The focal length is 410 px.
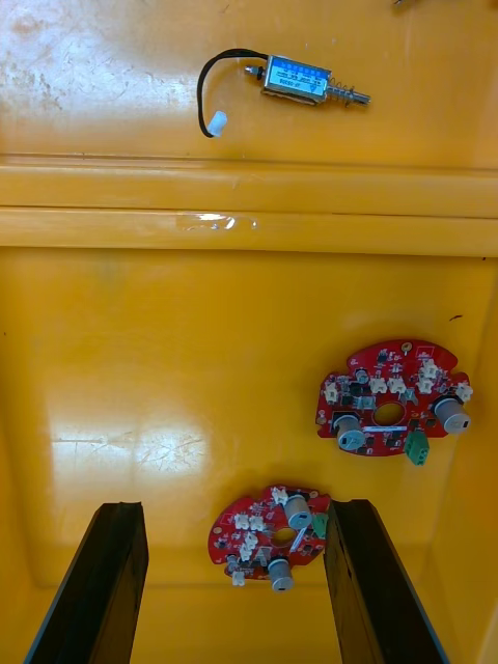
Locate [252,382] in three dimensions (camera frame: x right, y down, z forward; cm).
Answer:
(0.8, 3.7, 25.2)

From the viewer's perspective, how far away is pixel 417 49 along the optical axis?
0.636ft

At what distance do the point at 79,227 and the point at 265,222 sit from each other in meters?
0.07

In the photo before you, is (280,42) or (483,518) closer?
(280,42)

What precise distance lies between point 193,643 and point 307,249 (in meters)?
0.30

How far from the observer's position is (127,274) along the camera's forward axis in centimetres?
22.8

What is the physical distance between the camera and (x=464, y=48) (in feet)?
0.64

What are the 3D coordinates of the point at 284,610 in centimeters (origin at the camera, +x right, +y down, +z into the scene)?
(3.5, 22.0, 30.8)

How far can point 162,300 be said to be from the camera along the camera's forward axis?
0.23 metres

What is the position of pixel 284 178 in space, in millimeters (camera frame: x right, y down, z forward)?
(17, -54, 153)

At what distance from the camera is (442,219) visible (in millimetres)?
159

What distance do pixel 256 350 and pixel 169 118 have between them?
0.13 m

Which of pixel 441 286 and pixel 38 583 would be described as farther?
pixel 38 583

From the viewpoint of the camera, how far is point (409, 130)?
8.11 inches

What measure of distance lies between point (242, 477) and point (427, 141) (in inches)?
9.10

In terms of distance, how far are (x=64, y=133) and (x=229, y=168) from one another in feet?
0.33

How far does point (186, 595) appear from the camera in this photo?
12.23 inches

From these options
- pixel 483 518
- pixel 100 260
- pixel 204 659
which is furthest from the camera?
pixel 204 659

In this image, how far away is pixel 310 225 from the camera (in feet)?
0.52

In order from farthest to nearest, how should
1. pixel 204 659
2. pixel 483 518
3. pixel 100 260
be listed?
1. pixel 204 659
2. pixel 483 518
3. pixel 100 260

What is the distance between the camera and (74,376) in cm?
24.9

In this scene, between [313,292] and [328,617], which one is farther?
[328,617]

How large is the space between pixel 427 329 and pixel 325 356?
0.06 meters
